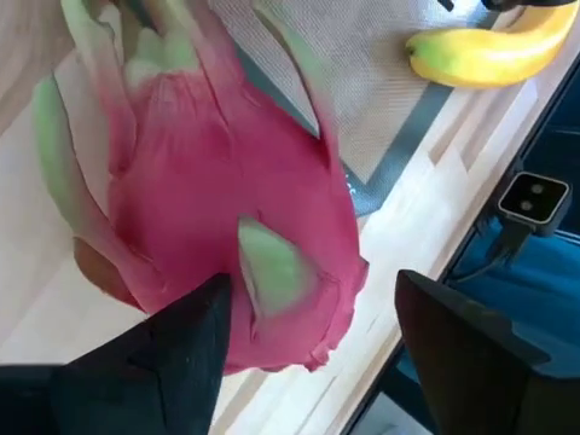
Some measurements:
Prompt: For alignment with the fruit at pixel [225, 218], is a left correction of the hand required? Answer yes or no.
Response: Yes

